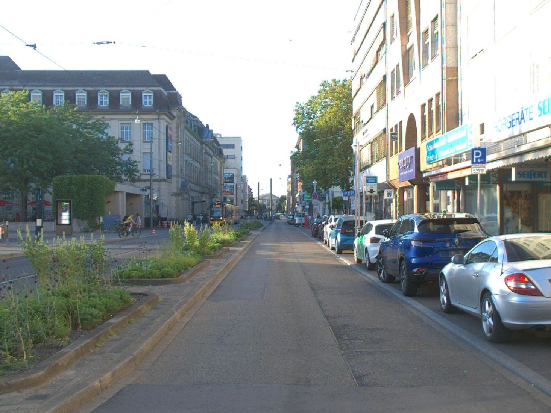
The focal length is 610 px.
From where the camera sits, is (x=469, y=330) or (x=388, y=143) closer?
(x=469, y=330)

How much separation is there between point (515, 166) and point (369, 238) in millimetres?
4665

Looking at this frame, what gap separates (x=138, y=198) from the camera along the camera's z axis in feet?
245

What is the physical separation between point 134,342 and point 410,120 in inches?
1090

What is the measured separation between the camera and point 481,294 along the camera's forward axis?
809cm

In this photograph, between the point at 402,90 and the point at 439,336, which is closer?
the point at 439,336

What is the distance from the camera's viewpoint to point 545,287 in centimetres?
672

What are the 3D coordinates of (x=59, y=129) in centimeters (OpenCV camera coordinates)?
(-2108, -717, 5998)

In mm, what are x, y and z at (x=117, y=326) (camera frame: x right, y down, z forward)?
(-2014, 1465, 7822)

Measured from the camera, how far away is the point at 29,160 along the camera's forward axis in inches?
2233

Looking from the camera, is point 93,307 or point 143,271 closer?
point 93,307

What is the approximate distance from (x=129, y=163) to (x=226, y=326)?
233 feet

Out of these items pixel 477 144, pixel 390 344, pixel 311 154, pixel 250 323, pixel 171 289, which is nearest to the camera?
pixel 390 344

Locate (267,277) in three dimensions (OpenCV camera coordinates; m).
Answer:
(-0.20, 1.80, 16.12)

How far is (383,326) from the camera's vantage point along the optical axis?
879 cm

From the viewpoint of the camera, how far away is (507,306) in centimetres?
743

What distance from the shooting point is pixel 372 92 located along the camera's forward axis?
43.2 m

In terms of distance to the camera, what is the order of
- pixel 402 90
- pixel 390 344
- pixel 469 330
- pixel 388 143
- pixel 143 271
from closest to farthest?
1. pixel 390 344
2. pixel 469 330
3. pixel 143 271
4. pixel 402 90
5. pixel 388 143

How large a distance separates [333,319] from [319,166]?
6096 cm

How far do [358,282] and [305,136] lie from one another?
58.5 m

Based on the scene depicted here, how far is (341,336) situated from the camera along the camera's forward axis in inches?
325

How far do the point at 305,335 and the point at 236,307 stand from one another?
106 inches

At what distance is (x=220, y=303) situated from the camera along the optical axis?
36.6 feet
